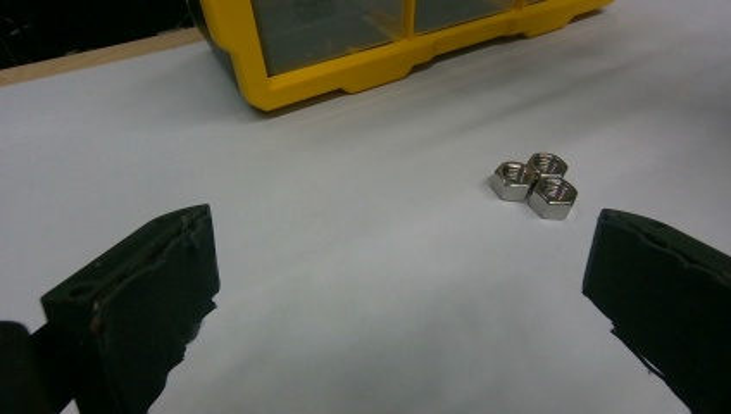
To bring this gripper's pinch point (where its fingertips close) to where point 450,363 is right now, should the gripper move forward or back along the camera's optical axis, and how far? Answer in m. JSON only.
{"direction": "forward", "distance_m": 0.037}

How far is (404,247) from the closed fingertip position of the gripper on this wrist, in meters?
0.078

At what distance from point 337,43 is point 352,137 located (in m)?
0.076

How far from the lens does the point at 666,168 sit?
22.7 cm

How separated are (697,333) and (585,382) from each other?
0.098m

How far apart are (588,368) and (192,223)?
6.12 inches

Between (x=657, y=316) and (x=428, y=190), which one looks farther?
(x=428, y=190)

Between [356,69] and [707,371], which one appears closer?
[707,371]

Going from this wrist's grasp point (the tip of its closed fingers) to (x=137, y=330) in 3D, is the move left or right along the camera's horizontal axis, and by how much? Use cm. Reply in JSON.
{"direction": "left", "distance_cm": 4.8}

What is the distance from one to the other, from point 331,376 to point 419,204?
103mm

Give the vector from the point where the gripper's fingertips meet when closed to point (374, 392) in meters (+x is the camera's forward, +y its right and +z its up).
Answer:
(0.030, -0.006, -0.064)

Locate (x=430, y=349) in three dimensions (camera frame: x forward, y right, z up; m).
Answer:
(0.154, 0.027, -0.059)

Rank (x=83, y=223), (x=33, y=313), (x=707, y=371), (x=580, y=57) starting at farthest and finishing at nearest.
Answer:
(x=580, y=57)
(x=83, y=223)
(x=33, y=313)
(x=707, y=371)

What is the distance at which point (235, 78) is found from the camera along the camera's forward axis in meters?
0.263

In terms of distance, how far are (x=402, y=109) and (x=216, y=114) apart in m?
0.137

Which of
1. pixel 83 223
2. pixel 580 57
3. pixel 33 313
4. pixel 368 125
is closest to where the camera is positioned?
pixel 33 313

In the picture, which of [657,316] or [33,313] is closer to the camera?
[657,316]

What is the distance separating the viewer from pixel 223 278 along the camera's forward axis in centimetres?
18.0

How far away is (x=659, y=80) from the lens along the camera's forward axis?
0.971 feet

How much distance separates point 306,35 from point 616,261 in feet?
0.796

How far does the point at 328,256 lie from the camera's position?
18.7cm

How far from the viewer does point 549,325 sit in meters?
0.160

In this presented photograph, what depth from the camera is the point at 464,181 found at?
222mm

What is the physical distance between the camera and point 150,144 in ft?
0.827

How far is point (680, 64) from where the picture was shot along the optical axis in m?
0.312

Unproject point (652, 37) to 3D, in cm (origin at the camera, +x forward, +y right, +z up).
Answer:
(34.8, 26.9, 16.0)

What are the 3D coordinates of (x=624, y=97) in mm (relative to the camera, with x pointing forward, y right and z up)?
(280, 196, 83)
